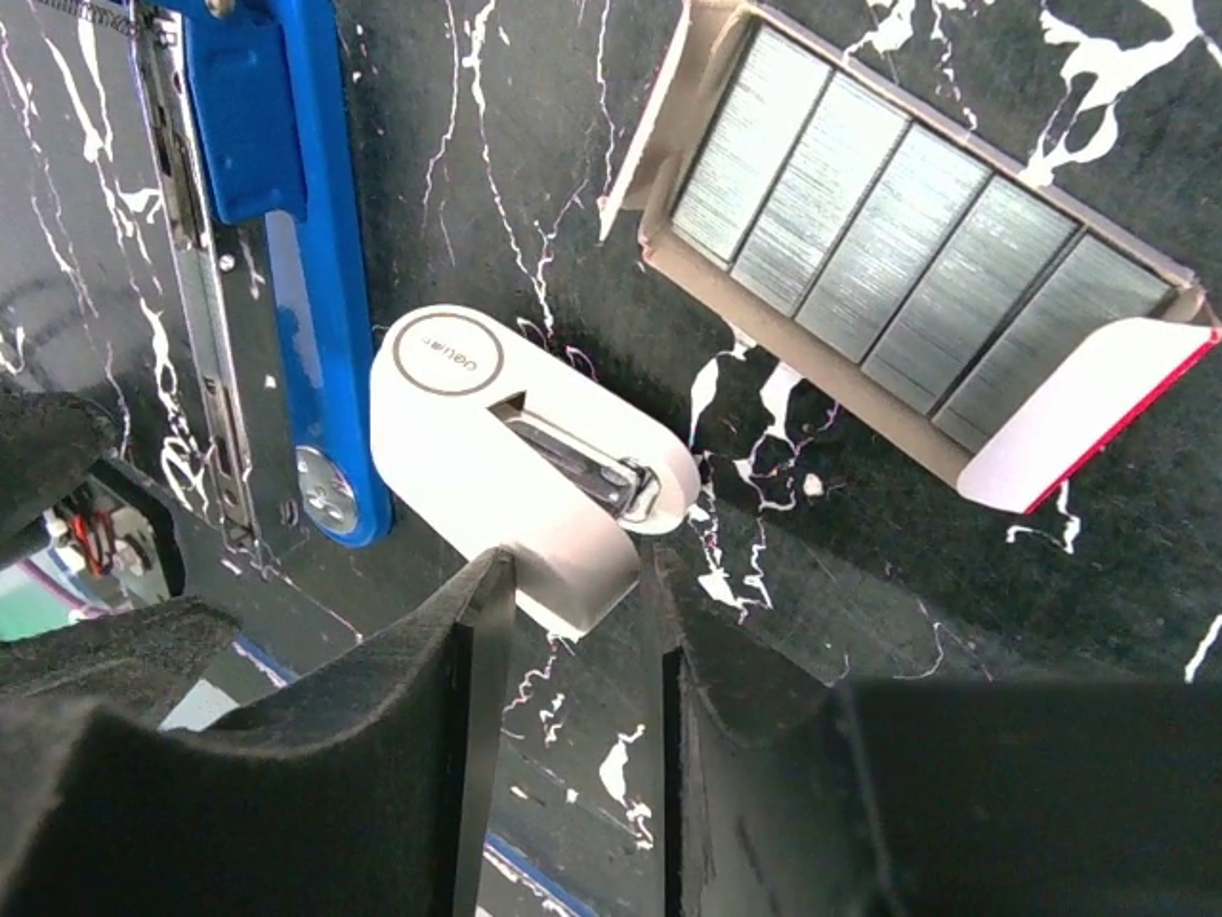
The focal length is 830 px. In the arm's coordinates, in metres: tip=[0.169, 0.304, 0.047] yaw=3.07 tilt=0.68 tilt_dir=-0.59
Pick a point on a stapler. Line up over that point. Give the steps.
Stapler: at (533, 467)
Where the gripper would land: (572, 564)
Gap right in the image ≈ -0.010 m
Gap up in the image ≈ 0.015 m
Image right, in the arm's axes = (cos(yaw), sin(yaw)) = (cos(3.07), sin(3.07)) = (-0.997, 0.072)
Image up, in the arm's axes = (-sin(yaw), cos(yaw)) = (-0.072, -0.997)
Move = gap right × image right + gap up × image up = -0.010 × (-0.997, 0.072) + 0.015 × (-0.072, -0.997) = (0.009, -0.016) m
New position = tip + move = (0.169, 0.304) + (0.009, -0.016) = (0.178, 0.288) m
Length of the move = √(0.009² + (-0.016)²) = 0.018 m
Lined up before the move (within 0.02 m)? 0.018 < 0.02, so yes
